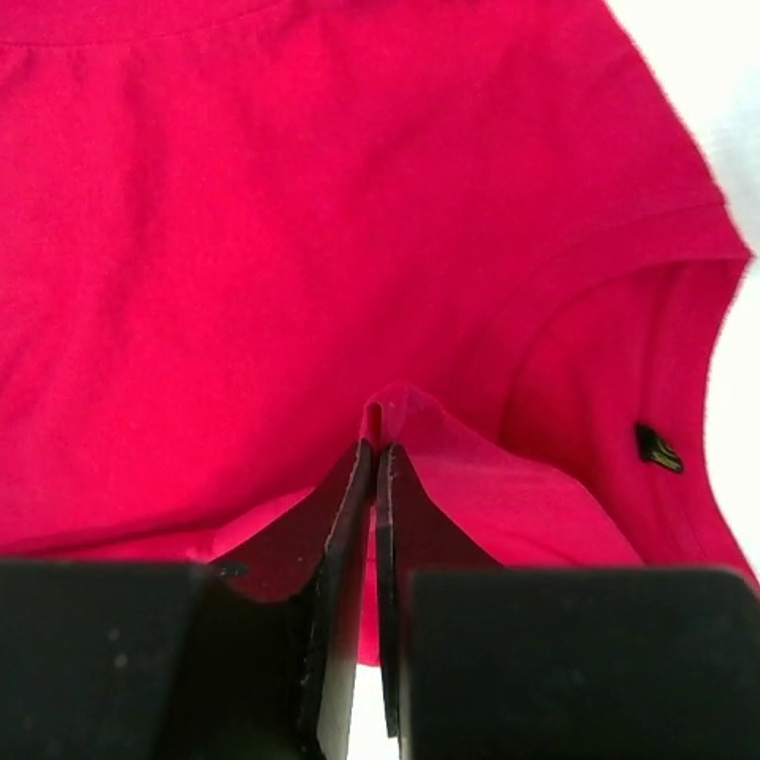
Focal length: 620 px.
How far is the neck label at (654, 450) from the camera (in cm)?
22.3
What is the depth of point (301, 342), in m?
0.258
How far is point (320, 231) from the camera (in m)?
0.237
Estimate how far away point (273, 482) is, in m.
0.288
